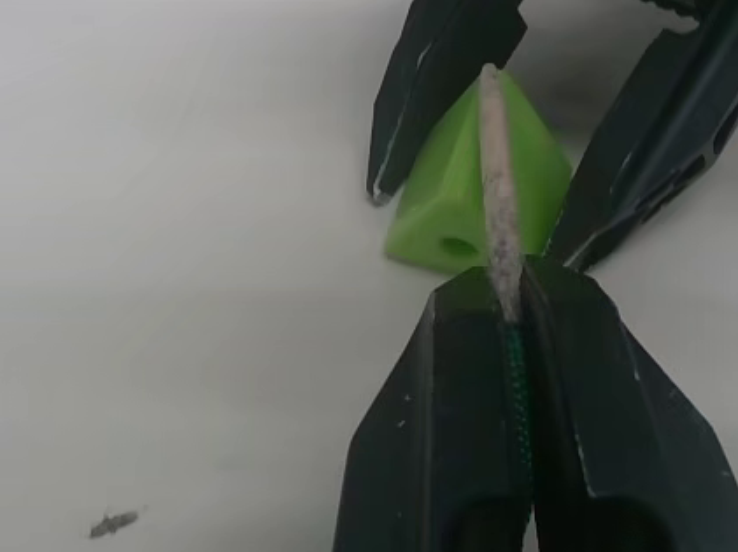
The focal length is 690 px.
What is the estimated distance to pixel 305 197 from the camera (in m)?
0.150

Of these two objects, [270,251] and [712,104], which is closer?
[712,104]

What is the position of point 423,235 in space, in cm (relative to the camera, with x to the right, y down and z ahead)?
(1.0, -0.7, 12.5)

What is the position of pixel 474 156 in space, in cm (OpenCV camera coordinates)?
(1.8, -2.0, 11.7)

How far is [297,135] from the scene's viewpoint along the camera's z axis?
16.0 centimetres

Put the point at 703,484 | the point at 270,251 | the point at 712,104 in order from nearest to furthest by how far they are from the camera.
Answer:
the point at 703,484, the point at 712,104, the point at 270,251

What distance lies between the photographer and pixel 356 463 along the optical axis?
0.067 meters

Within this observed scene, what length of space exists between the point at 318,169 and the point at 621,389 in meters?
0.102

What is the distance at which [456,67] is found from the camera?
14.1 cm

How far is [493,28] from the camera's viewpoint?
0.145 meters

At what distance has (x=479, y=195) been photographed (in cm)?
11.3

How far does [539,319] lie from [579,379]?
1.1 centimetres

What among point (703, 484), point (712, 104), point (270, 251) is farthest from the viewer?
point (270, 251)

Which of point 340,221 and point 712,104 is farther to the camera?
point 340,221

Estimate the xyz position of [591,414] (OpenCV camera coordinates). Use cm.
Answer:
(2.0, 1.3, 6.2)

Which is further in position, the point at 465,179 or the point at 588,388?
the point at 465,179

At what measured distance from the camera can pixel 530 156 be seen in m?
0.121

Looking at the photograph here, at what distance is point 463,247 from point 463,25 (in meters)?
0.048

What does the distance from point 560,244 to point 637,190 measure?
1.6cm

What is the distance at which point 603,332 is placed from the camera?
0.230 ft

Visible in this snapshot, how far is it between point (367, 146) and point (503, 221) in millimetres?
60

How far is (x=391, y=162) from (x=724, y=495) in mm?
94

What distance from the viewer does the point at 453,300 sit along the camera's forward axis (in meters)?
0.082
